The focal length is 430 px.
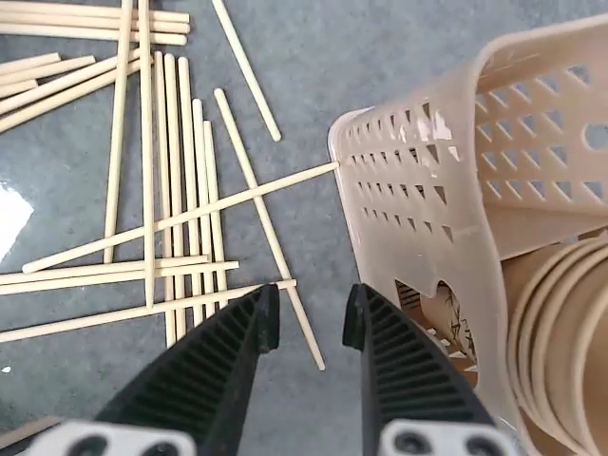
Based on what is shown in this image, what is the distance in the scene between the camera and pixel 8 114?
237mm

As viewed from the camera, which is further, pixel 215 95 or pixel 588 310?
pixel 215 95

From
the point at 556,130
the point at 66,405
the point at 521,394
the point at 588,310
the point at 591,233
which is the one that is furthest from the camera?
the point at 66,405

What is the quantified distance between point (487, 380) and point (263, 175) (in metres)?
0.176

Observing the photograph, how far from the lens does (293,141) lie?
27.7 cm

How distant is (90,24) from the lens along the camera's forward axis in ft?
0.786

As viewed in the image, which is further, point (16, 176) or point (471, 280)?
point (16, 176)

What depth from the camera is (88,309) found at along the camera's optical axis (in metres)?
0.261

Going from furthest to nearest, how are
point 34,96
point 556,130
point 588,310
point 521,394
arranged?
point 34,96 > point 556,130 > point 521,394 > point 588,310

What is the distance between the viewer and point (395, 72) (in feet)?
0.945

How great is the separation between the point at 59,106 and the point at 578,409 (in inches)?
10.99

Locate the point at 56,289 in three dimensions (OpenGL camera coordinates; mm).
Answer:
(-152, -36, -255)

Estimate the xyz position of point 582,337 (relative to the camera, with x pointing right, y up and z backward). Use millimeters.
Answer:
(74, -30, -119)

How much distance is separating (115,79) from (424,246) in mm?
196

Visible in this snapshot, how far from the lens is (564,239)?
0.545 feet

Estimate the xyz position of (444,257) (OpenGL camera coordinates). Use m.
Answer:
(0.052, -0.012, -0.171)

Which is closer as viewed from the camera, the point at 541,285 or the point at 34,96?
the point at 541,285

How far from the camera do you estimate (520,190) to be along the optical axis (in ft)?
0.721

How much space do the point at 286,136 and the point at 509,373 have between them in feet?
0.621

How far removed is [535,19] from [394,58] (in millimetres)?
113

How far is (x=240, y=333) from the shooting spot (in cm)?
11.2

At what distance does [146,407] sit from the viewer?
0.083 meters

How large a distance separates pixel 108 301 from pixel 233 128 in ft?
0.428
